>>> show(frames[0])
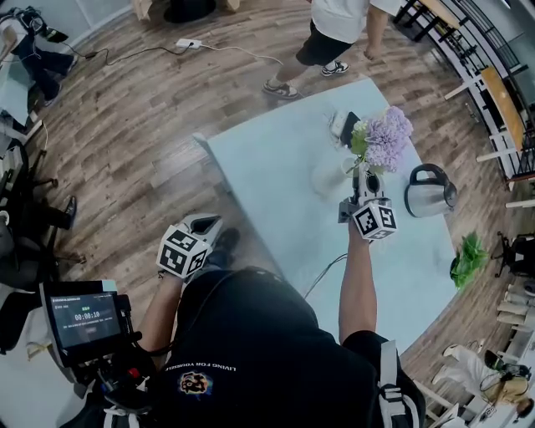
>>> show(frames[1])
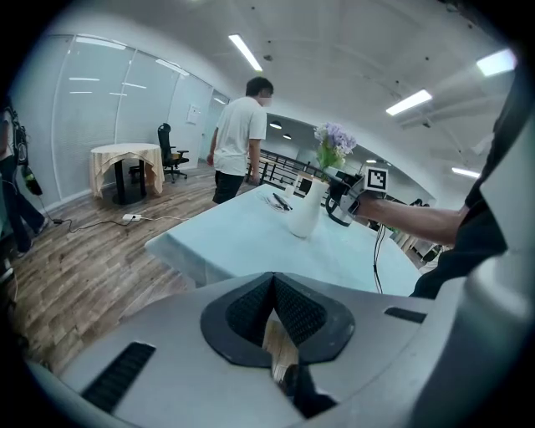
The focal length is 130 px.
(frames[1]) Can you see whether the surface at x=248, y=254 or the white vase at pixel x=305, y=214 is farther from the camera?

The white vase at pixel x=305, y=214.

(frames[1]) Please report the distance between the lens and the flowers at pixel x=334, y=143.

33.5 cm.

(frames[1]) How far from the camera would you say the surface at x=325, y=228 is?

58.5 cm.

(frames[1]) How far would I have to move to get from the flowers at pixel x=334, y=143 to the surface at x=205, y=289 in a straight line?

44.0 cm.

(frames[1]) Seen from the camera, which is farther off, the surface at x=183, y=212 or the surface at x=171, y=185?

The surface at x=171, y=185.

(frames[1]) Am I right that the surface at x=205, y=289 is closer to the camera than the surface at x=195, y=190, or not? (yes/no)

Yes.

